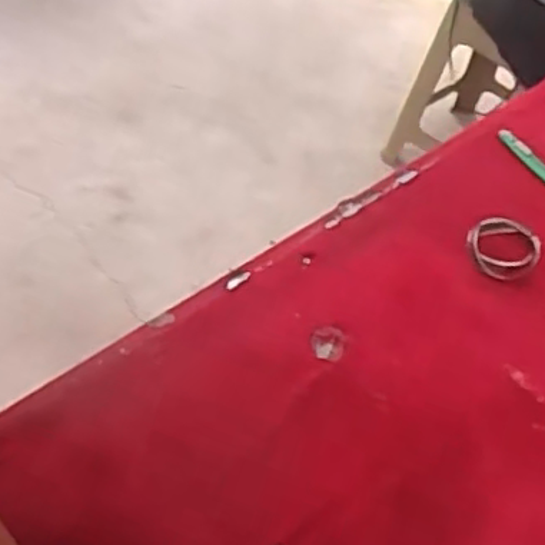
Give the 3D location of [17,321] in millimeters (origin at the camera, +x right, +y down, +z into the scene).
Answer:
(-474, 90, 1496)

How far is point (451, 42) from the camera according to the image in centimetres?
154.9

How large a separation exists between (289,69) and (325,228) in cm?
125.7

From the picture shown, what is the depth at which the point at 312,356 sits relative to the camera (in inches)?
30.02

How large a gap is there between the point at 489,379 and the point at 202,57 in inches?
58.03

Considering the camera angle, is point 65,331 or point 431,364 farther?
point 65,331

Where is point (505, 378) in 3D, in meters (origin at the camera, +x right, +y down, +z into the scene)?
(0.218, 0.099, 0.754)

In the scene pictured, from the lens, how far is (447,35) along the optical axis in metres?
1.559

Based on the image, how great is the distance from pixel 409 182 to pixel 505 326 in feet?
0.653

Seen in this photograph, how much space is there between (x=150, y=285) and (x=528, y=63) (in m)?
0.818

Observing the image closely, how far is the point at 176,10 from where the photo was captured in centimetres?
210.3

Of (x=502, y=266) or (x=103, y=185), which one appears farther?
(x=103, y=185)

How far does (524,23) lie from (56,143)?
1004 millimetres

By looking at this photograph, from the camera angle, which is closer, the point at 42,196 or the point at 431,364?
the point at 431,364

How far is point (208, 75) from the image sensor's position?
6.525 ft

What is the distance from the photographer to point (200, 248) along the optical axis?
1.583 meters

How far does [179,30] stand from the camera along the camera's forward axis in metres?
2.065

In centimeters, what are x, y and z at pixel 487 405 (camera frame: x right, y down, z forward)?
(19.6, 12.1, 73.8)

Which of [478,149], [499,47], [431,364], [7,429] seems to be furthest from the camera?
[499,47]

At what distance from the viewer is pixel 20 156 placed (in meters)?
1.742

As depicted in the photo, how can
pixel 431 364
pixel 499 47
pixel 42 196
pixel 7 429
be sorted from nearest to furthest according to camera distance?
pixel 7 429 → pixel 431 364 → pixel 499 47 → pixel 42 196

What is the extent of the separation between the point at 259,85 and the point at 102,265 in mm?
686

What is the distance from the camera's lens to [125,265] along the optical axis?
157.0 centimetres
